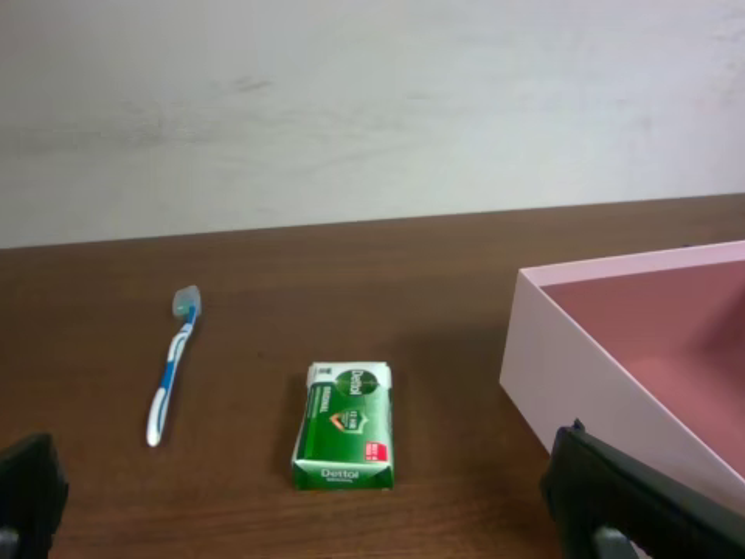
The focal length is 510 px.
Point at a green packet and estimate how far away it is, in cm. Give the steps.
Location: (343, 451)
Opposite edges: (301, 425), (391, 425)
Apparent span = 391 - 301 = 90 px
Real span ≈ 5.3 cm
Depth = focal length · real span / apparent span = 510 · 5.3 / 90 = 30.0 cm
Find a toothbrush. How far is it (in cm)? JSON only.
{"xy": [188, 295], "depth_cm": 47.2}
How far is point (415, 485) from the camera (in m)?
0.289
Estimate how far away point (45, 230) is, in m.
0.620
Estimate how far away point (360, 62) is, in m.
0.540
